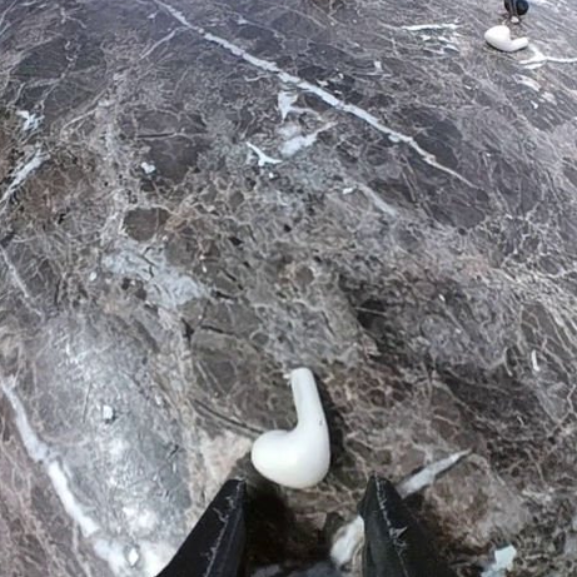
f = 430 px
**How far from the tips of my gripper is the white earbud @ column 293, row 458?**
13 millimeters

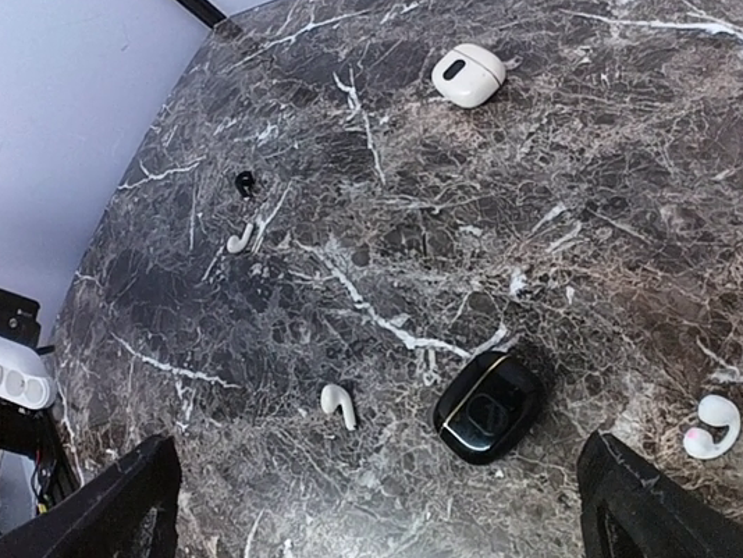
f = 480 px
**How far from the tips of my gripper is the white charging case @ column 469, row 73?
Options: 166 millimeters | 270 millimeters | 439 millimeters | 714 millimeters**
270 millimeters

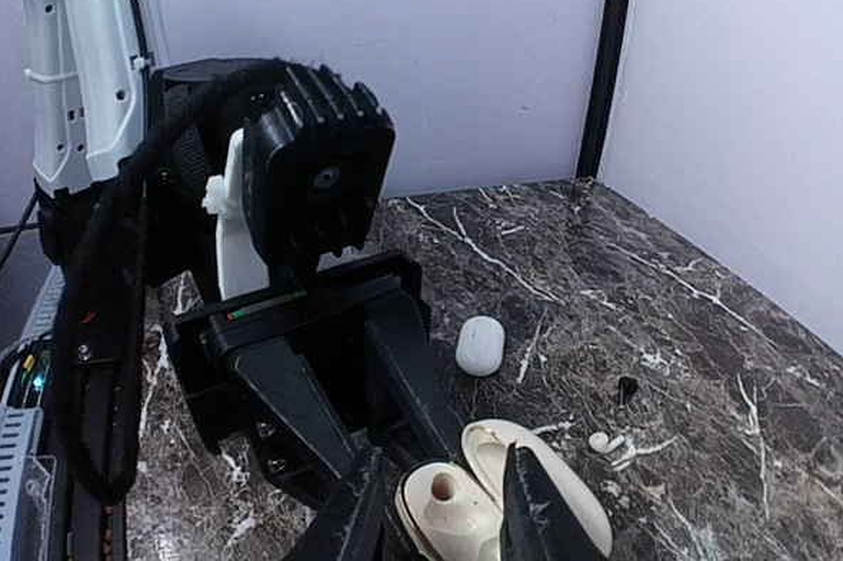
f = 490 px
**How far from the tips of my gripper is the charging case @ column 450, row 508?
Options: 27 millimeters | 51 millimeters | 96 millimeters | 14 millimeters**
27 millimeters

